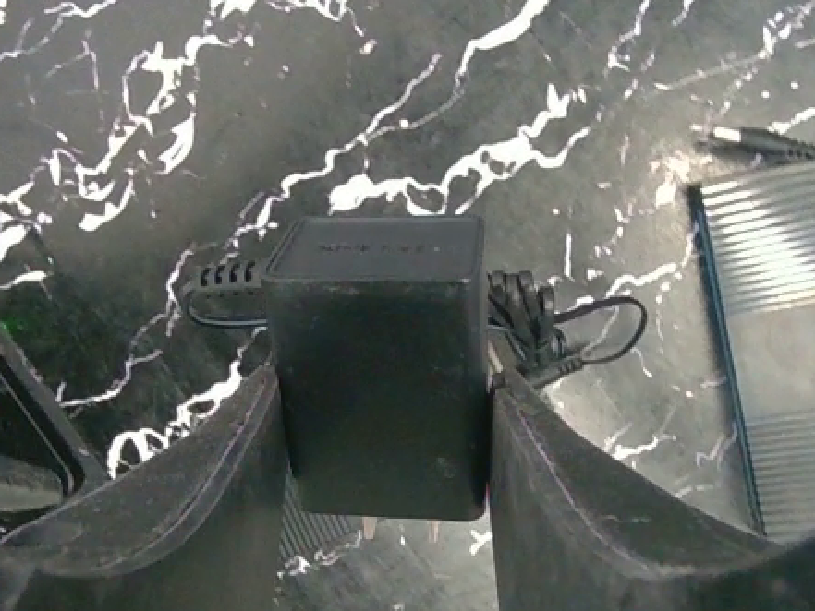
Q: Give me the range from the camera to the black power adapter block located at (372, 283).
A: 12.1 centimeters
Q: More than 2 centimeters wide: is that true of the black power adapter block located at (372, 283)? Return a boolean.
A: True
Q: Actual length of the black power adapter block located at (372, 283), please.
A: 5.1 centimeters
